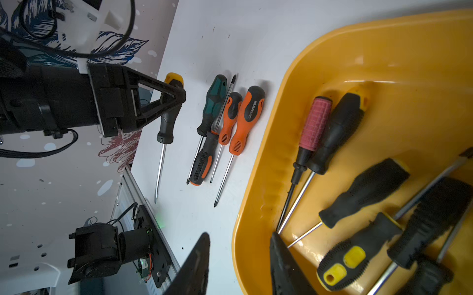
whats the distance to the green-handled screwdriver located at (213, 102) from the gripper fingers
Round it. Reply in plain English.
The gap is 22 centimetres.
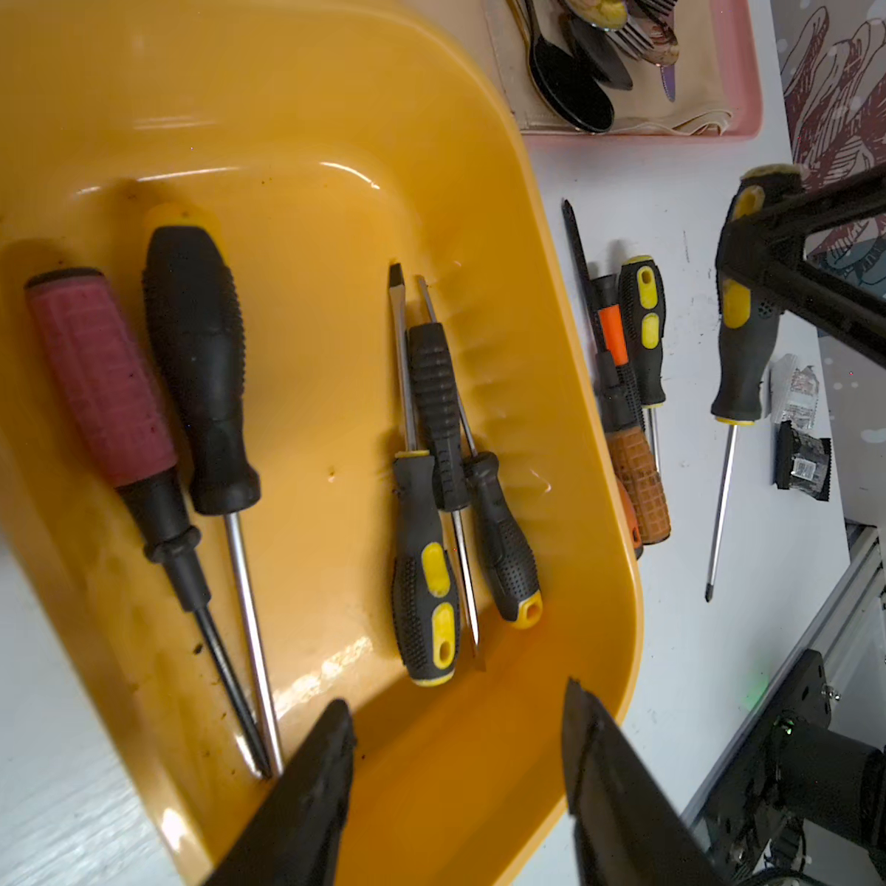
whats the distance to the black-and-yellow screwdriver located at (743, 336) from the gripper fingers
Round it. Reply in plain English.
The gap is 14 centimetres.
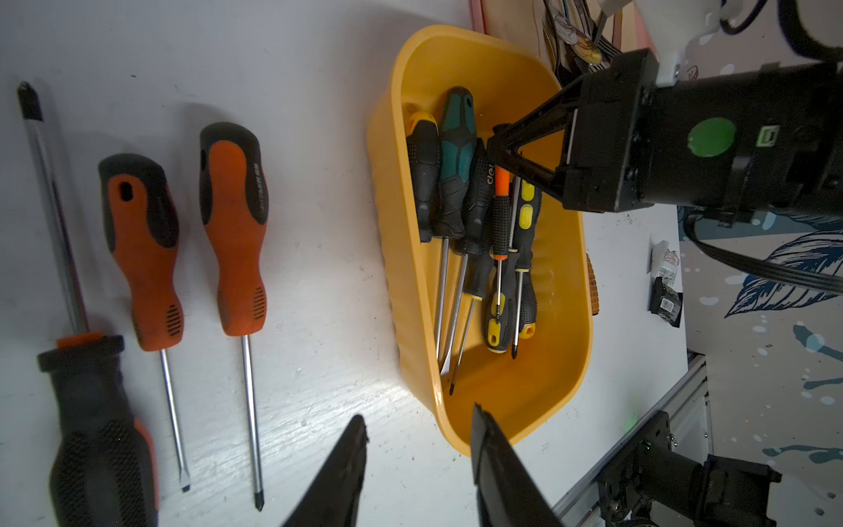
whats the distance to the teal-handled driver located at (456, 150) from the gripper fingers
Round it. Reply in plain English.
The gap is 17 centimetres.
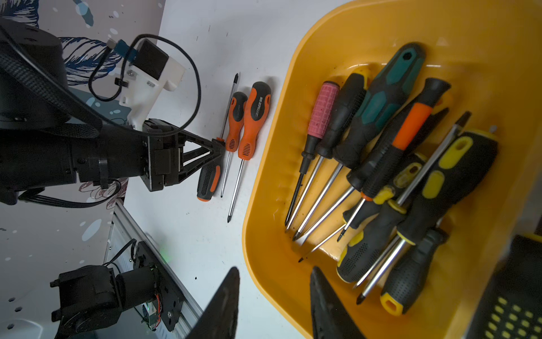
whats the distance to the yellow storage box located at (322, 44) from the gripper fingers
Round it. Reply in plain English.
The gap is 19 centimetres.
